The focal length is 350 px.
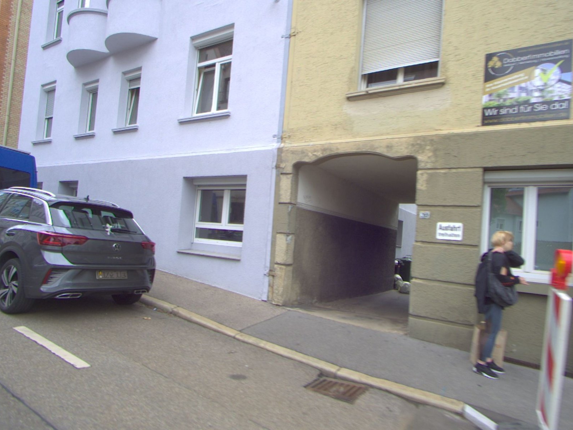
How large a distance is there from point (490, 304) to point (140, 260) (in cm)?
469

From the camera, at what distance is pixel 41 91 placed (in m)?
12.6

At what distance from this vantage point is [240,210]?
12.5 meters

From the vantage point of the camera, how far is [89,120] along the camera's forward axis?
11.1 meters

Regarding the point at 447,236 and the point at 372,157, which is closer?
the point at 447,236

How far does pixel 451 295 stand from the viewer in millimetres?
4825

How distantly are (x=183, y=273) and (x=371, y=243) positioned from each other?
525 cm

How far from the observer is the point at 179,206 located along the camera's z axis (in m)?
8.08

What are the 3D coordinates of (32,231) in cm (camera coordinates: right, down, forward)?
(-317, 20, 456)

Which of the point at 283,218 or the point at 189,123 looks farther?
the point at 189,123

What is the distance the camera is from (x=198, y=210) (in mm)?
8353

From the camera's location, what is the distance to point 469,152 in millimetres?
4885

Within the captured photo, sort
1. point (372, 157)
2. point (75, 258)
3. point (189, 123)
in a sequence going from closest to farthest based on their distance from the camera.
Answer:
point (75, 258) < point (372, 157) < point (189, 123)

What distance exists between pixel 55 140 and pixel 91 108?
1.68 metres

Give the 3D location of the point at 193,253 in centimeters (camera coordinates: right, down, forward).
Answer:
(-199, 80, 765)

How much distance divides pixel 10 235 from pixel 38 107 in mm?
10022

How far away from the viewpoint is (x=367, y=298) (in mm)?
9405

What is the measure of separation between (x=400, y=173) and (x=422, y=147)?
6.80 feet

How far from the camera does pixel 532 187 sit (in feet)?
15.5

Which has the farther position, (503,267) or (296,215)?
(296,215)

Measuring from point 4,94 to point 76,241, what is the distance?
15031mm

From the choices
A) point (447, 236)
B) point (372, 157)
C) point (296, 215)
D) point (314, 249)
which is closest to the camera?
point (447, 236)

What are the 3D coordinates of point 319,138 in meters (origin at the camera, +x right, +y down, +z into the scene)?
(0.59, -1.30, 6.30)
